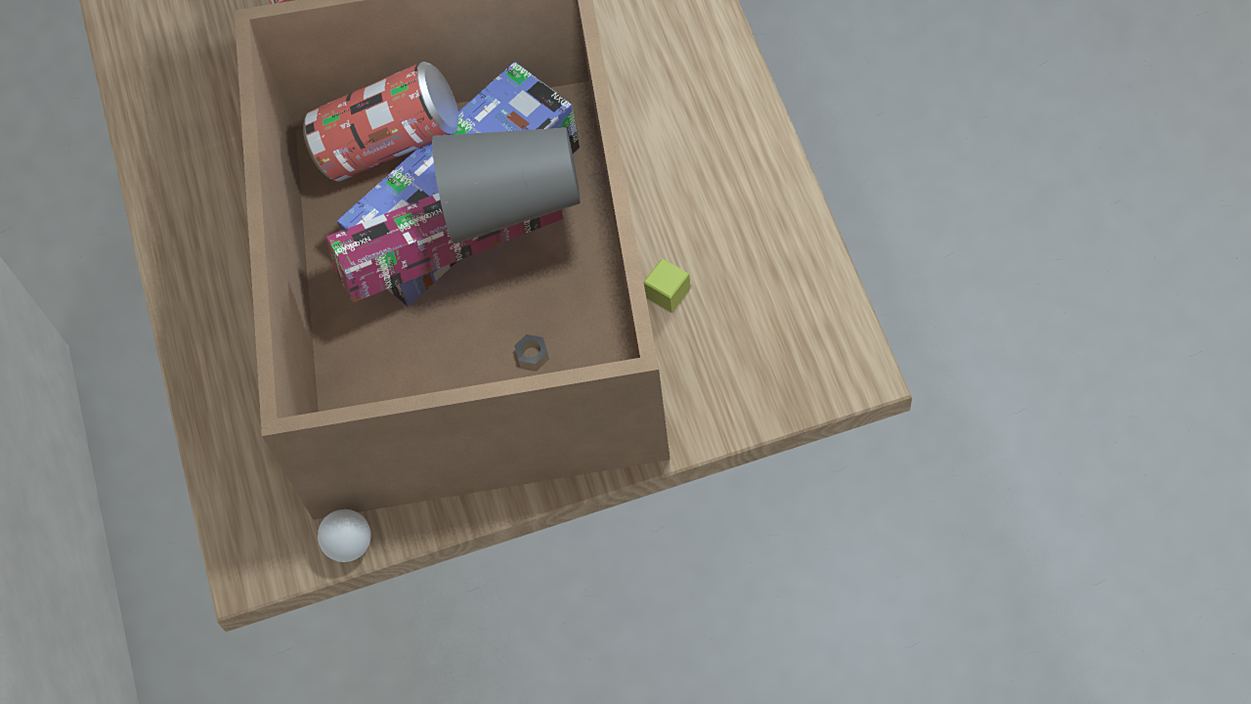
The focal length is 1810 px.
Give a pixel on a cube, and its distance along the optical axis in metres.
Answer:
(667, 285), 1.542 metres

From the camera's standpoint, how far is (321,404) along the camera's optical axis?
154.3 centimetres

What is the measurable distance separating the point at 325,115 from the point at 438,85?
10.0 cm

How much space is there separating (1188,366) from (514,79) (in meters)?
1.301

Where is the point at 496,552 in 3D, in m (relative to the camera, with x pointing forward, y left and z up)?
(2.464, 0.175, -0.274)

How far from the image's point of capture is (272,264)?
143.9 cm

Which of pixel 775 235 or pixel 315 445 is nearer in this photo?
pixel 315 445

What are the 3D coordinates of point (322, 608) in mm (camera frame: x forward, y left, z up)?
(2446, 410, -347)

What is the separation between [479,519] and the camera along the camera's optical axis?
148.8cm

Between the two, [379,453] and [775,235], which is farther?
[775,235]

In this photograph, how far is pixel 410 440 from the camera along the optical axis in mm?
1393

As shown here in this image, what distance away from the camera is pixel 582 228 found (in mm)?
1603

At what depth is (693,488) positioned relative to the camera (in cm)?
248.6

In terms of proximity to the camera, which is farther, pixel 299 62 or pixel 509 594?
pixel 509 594

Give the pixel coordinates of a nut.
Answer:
(528, 344)

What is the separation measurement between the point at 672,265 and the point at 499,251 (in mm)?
160

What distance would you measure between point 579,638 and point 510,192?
1107 mm

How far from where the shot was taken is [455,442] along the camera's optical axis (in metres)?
1.408

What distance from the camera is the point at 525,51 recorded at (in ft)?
5.313
